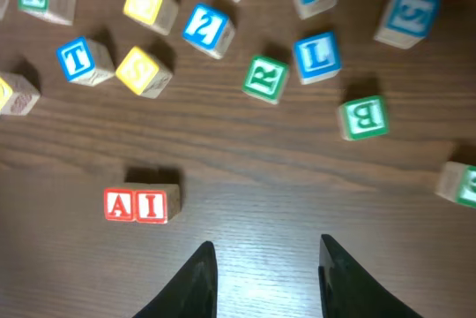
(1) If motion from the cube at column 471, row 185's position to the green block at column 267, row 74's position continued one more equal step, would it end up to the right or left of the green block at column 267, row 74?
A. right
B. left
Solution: B
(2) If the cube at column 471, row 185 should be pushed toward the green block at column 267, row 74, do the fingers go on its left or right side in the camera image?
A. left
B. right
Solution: B
